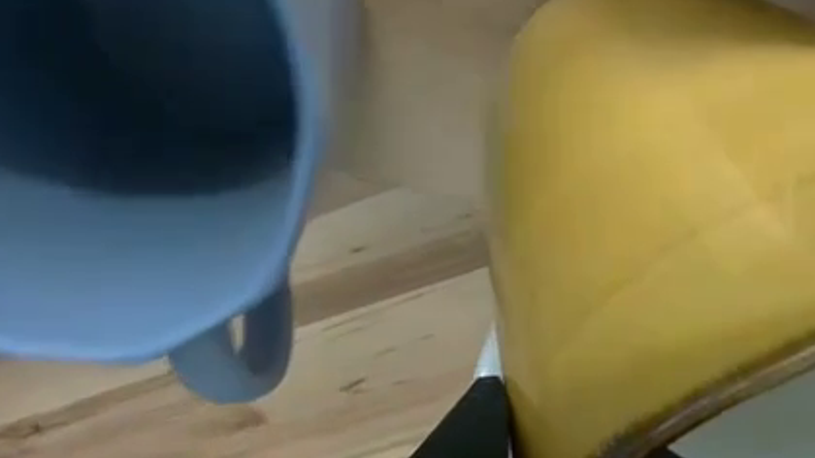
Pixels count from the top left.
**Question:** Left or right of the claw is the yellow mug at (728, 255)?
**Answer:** From what I can see, right.

